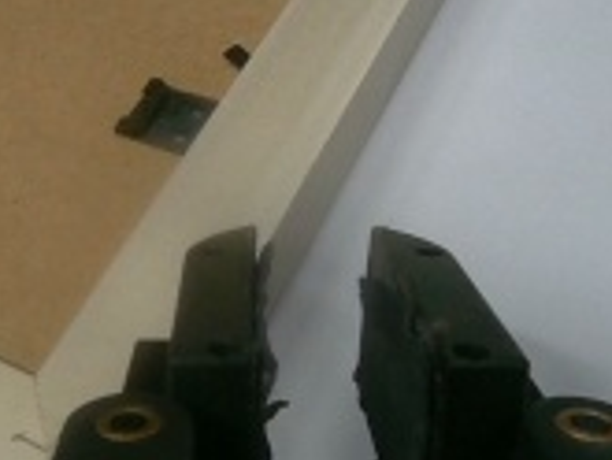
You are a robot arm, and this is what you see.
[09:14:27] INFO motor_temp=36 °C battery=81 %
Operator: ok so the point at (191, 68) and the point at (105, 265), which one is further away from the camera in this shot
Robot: the point at (191, 68)
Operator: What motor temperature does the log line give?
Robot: The log line gives a motor temperature of 36 °C.
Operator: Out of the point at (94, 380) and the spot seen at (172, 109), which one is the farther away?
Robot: the spot seen at (172, 109)
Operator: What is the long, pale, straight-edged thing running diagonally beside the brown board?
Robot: A pale strip, like a frame edge
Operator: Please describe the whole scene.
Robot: Two dark gripper fingers reach in from the bottom of the view, held apart over a plain white surface. A pale strip runs diagonally across the scene, with a brown board on its left. Some dark pieces sit on the board next to the strip.
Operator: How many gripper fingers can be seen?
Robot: Two gripper fingers can be seen.
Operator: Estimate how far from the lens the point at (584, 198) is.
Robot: 6.0 inches
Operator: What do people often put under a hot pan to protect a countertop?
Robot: A trivet
